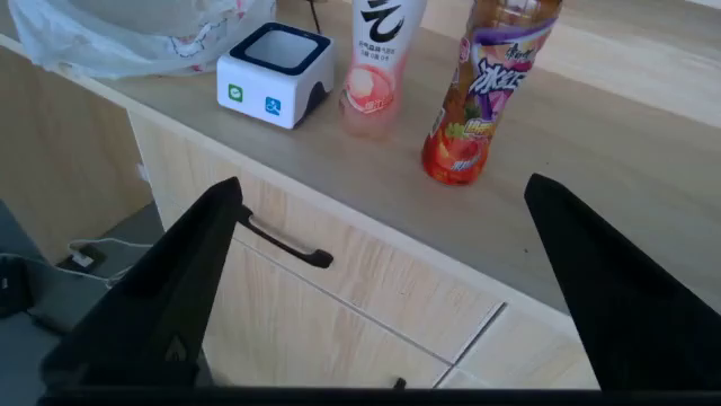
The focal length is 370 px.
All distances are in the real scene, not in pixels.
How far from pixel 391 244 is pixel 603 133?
1.208 ft

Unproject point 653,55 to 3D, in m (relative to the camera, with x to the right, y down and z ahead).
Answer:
(0.439, -0.219, 0.547)

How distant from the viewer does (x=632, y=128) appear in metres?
0.52

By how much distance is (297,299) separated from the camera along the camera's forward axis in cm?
48.2

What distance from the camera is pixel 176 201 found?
48.5cm

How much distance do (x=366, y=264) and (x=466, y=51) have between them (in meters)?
0.21

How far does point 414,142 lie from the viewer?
1.374 feet

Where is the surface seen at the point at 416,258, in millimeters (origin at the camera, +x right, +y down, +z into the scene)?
(51, 49, 327)

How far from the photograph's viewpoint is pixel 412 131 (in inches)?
17.04

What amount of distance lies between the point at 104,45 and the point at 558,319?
0.53 metres

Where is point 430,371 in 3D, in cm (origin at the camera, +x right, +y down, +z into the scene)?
(8.6, 19.9, 43.8)

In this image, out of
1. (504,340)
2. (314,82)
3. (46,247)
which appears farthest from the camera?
(46,247)

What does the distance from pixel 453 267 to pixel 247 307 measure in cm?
40.6

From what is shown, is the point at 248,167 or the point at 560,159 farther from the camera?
the point at 560,159

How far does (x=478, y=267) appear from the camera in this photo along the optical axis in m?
0.31

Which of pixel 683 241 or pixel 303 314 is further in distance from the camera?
pixel 303 314

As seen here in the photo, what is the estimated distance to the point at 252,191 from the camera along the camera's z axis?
378mm

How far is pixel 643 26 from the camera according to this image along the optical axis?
53.5cm

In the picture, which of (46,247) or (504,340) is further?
(46,247)

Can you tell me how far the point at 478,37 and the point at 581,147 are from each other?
28.7cm

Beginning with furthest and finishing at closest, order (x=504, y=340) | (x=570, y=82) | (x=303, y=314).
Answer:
1. (x=570, y=82)
2. (x=303, y=314)
3. (x=504, y=340)

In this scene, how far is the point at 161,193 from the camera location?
0.50 m

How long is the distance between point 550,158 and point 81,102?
50.23 inches
